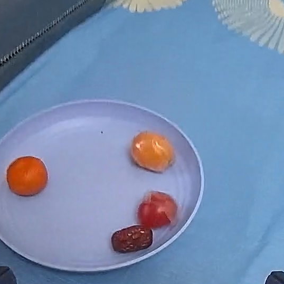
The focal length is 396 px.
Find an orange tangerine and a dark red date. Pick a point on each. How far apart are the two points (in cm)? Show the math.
Orange tangerine: at (27, 175), depth ≈ 33.9 cm
Dark red date: at (132, 239), depth ≈ 31.1 cm
Gap across the image ≈ 10.7 cm
Depth gap = 33.9 - 31.1 = 2.8 cm
Distance = √(gap across the image² + depth gap²) = √(10.7² + 2.8²) = 11.1 cm
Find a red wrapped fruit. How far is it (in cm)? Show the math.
Location: (156, 209)
Edge pixels: (137, 210), (177, 210)
Apparent size = 177 - 137 = 40 px
Physical size ≈ 3.3 cm
Depth = focal length · physical size / apparent size = 396 · 3.3 / 40 = 32.7 cm
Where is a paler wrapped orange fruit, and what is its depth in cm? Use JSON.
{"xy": [152, 151], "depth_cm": 36.4}
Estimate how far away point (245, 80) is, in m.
0.480
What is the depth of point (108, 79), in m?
0.477
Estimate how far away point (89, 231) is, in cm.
33.0
